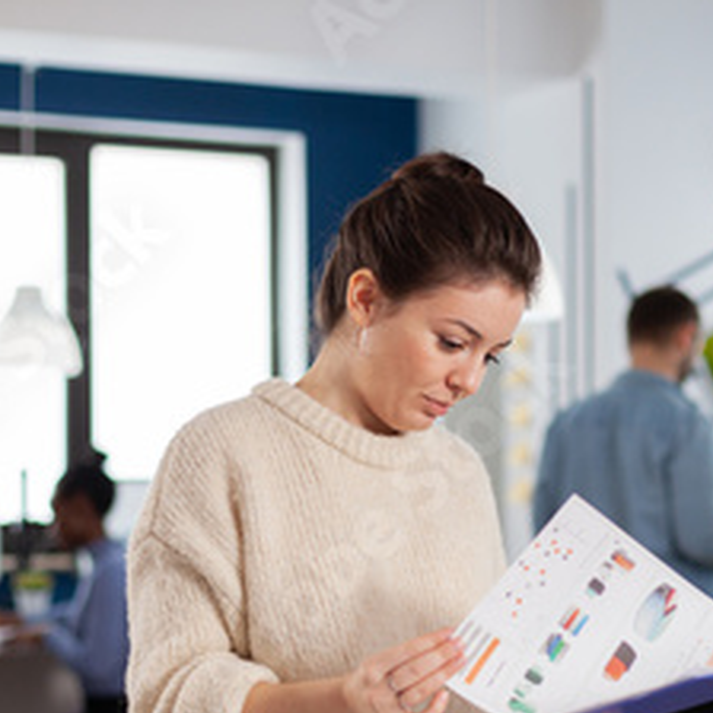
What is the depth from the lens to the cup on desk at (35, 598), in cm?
541.0
